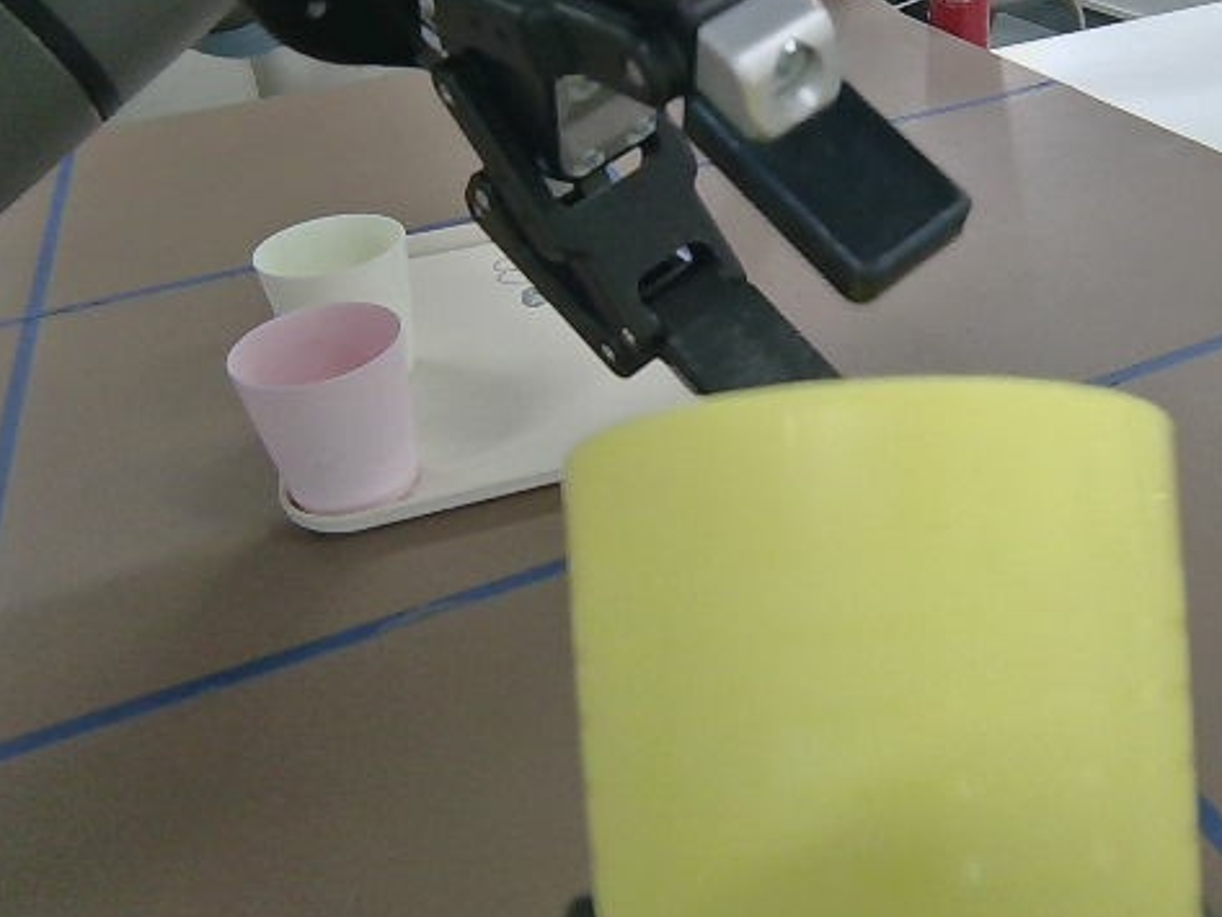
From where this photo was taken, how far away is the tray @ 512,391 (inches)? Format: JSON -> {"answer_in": 25.8}
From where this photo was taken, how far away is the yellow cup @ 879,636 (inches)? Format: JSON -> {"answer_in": 4.4}
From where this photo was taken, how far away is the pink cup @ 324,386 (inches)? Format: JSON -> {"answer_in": 20.4}
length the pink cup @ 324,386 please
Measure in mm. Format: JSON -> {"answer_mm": 97}
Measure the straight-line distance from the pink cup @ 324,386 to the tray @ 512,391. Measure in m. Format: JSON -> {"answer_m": 0.146}
